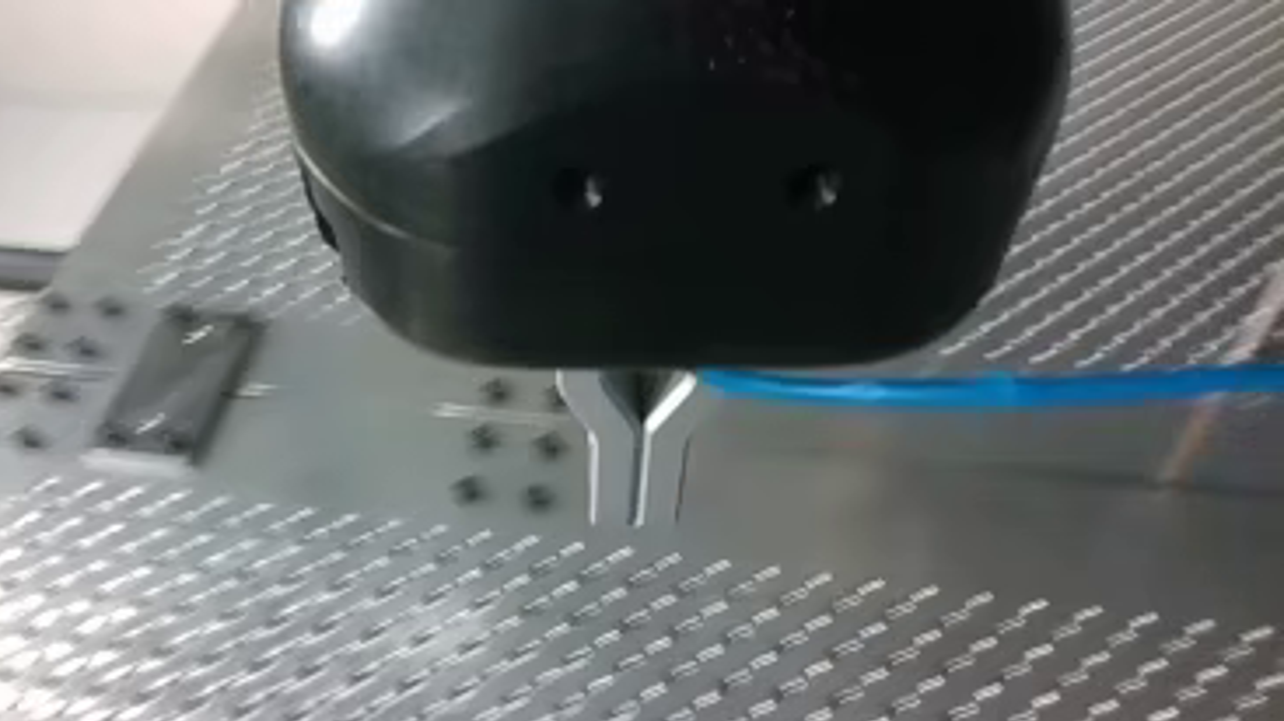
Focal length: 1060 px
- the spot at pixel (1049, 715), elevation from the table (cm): 0.0
